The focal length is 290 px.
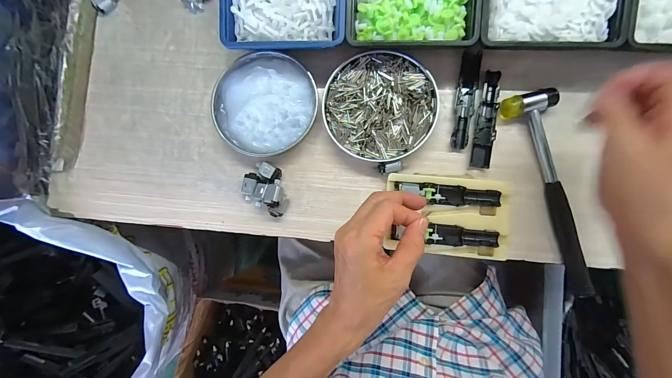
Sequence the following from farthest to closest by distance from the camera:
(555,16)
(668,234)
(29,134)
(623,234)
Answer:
(29,134), (555,16), (623,234), (668,234)

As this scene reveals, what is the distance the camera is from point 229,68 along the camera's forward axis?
37.5 cm

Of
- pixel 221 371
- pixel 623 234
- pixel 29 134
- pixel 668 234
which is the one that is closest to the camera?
pixel 668 234

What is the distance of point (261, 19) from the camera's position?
34.0 cm

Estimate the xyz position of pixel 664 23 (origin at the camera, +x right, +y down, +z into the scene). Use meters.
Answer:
(0.344, -0.174, 0.304)

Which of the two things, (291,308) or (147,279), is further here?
(291,308)

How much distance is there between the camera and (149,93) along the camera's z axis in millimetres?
401

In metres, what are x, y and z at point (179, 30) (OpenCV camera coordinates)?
(-0.218, -0.221, 0.405)

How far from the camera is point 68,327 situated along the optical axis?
40.4cm

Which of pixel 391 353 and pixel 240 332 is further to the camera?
pixel 240 332

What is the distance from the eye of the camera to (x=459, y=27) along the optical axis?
0.324 metres

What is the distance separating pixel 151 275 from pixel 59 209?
0.510 ft

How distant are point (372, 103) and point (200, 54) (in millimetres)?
251

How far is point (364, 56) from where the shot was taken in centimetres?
35.5

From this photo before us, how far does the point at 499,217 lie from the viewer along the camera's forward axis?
33.6 cm

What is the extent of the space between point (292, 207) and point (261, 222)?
0.144 ft

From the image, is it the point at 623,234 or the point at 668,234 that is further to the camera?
the point at 623,234

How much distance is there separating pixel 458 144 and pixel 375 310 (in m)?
0.225

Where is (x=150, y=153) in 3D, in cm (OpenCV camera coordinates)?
(-25.1, -4.8, 39.4)

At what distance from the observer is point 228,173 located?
15.11 inches

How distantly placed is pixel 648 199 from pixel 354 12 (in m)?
0.322

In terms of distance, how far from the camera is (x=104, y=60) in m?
0.411

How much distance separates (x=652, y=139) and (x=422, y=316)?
31.6cm
